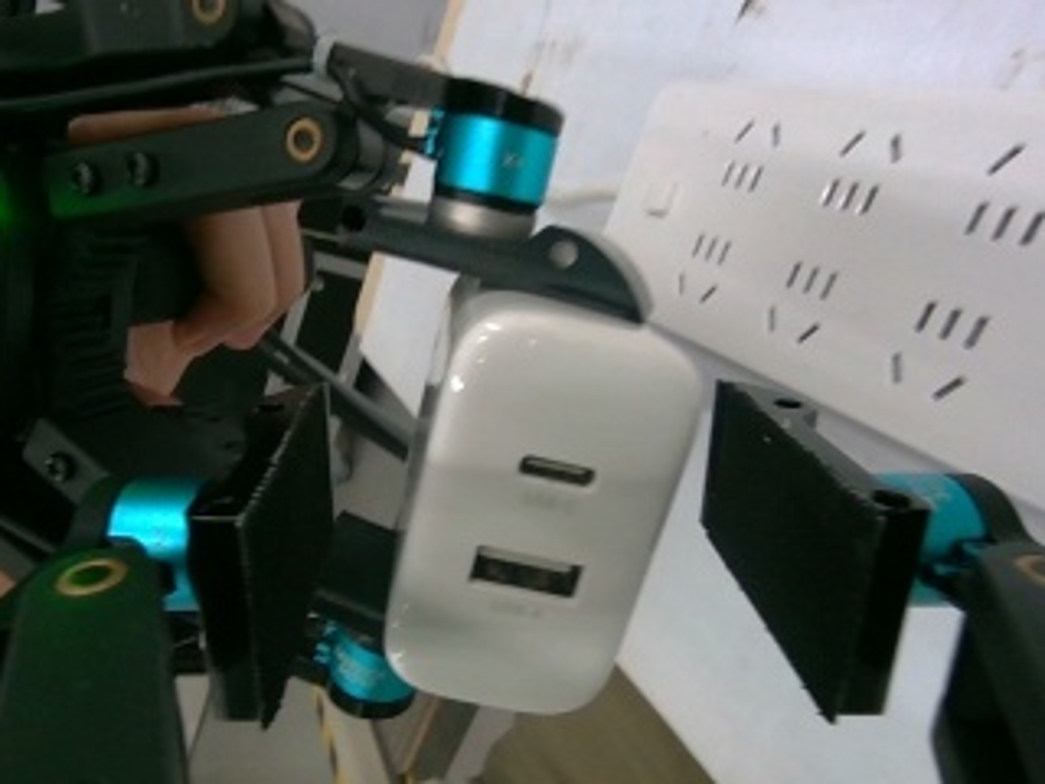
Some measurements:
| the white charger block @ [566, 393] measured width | 0.9 in |
